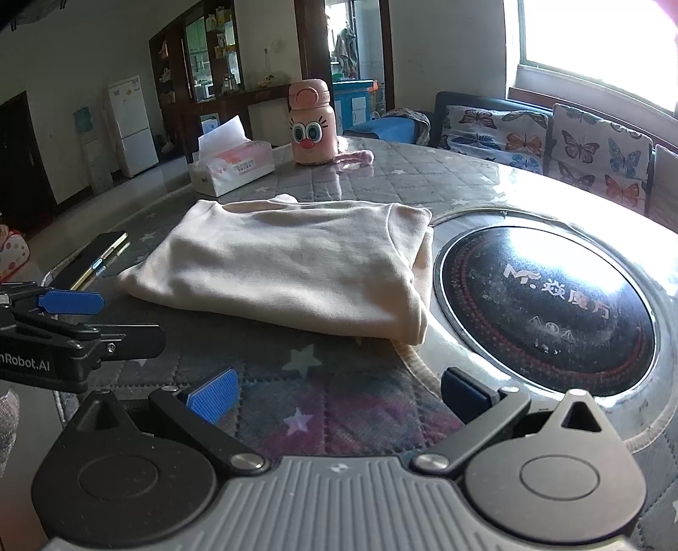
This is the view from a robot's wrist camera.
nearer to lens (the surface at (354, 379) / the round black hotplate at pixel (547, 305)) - the surface at (354, 379)
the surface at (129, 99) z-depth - 116 inches
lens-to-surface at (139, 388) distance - 7 inches
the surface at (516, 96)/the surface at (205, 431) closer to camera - the surface at (205, 431)
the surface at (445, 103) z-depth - 62 inches
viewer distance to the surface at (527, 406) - 3 inches
